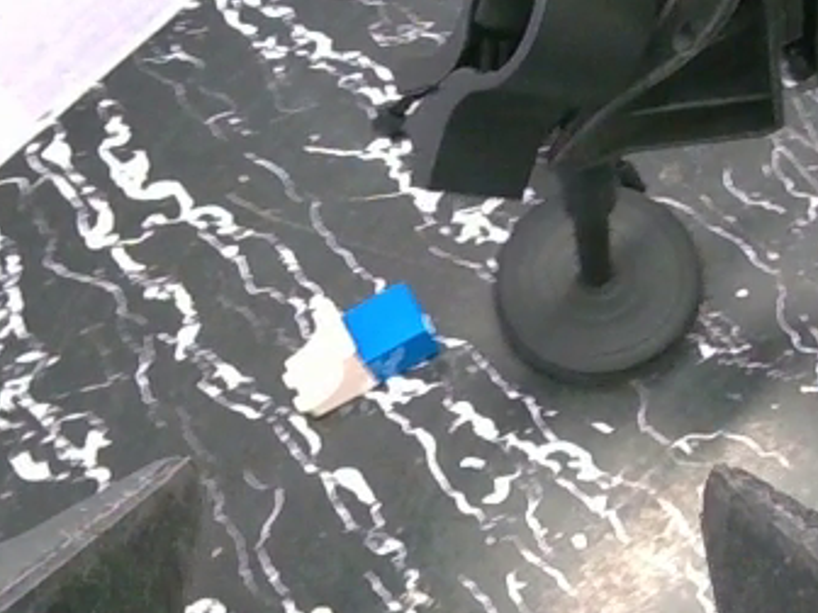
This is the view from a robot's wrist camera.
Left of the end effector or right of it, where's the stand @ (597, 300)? Right
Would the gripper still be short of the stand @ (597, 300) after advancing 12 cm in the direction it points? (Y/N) Y
